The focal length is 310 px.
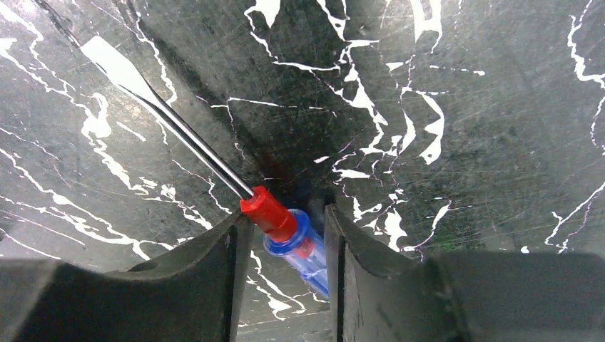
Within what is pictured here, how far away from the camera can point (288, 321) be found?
0.256 metres

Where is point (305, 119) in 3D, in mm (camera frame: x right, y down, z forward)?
(1, -20, 113)

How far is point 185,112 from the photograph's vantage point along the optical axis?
0.365 feet

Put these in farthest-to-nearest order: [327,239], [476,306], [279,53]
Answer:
[327,239], [279,53], [476,306]

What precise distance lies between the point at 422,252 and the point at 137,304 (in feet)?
0.539

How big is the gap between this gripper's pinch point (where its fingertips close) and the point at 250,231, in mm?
22

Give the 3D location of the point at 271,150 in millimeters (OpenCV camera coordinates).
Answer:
(-13, -9, 124)

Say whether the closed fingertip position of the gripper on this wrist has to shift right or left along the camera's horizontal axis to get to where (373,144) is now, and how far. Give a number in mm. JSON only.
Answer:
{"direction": "right", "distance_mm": 36}

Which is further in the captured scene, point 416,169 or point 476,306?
point 416,169

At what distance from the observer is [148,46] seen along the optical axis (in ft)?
0.309

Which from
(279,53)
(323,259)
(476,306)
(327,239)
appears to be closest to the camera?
(476,306)

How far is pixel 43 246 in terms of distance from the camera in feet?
0.568

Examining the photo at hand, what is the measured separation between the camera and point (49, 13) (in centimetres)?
8.8

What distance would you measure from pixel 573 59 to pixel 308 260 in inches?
4.91

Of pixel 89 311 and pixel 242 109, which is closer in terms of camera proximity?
pixel 89 311

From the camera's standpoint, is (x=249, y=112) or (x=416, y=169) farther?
(x=416, y=169)

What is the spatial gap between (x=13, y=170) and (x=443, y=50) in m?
0.175

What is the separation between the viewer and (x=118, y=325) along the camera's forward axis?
4.4 cm

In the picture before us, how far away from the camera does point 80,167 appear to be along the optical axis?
130 millimetres

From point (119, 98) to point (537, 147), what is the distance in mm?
160

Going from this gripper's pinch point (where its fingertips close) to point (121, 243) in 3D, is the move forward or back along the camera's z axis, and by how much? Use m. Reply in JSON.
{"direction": "forward", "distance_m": 0.022}

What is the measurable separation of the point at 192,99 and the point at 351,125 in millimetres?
57

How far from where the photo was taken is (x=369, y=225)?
160 millimetres

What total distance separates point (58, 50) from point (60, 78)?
1.0 cm

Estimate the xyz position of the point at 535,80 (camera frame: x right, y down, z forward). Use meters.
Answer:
(0.078, -0.031, 0.103)

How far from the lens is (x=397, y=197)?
0.474 ft

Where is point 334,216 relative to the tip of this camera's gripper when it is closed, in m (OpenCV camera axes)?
(0.020, -0.001, -0.026)
